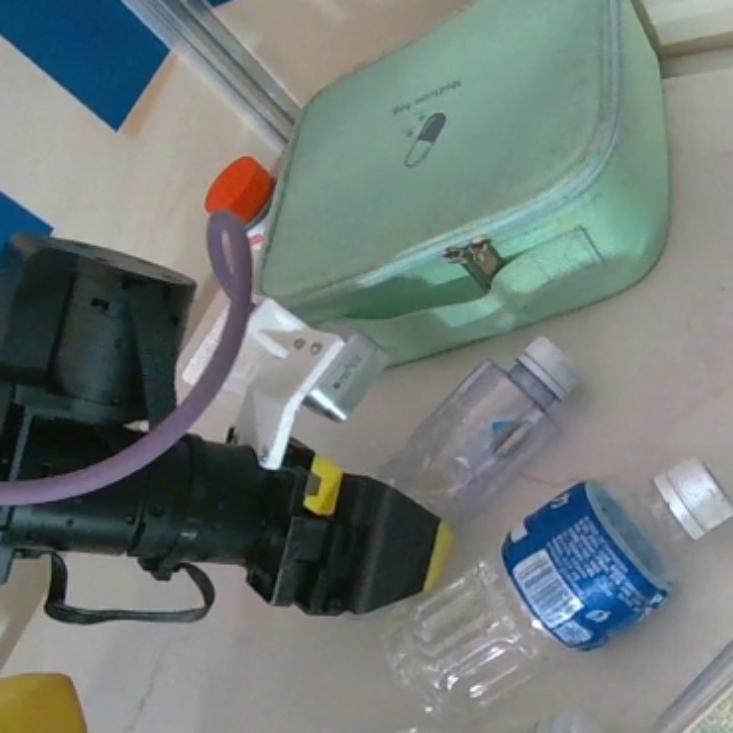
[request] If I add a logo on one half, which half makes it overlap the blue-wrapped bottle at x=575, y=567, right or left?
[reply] right
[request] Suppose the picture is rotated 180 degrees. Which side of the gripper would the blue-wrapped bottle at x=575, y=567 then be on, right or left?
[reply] left
